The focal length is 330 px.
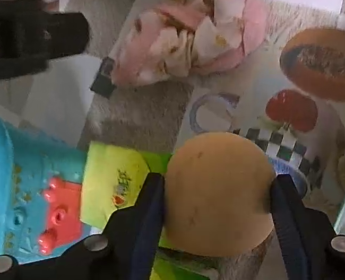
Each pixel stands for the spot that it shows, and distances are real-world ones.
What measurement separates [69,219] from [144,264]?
3.76 inches

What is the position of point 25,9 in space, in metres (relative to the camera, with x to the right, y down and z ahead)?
(-0.037, -0.030, 0.069)

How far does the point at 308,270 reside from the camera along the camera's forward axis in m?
0.070

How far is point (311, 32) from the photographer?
155mm

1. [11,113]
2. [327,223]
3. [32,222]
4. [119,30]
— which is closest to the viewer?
[327,223]

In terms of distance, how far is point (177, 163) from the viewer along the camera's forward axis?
11.8cm

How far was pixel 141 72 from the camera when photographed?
157 mm

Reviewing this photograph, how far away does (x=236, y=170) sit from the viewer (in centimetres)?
11.5

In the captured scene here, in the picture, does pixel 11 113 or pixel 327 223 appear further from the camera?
pixel 11 113

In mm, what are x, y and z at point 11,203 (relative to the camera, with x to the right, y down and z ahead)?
(-70, 29, 127)

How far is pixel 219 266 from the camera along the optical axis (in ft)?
0.528

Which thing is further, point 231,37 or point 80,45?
point 231,37

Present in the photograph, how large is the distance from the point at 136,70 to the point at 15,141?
0.067m

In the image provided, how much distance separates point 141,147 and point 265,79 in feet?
0.262

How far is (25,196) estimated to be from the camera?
0.136m

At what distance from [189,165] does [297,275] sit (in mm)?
55

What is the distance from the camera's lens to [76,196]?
17.2 cm

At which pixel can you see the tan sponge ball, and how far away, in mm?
(220, 194), 114 mm
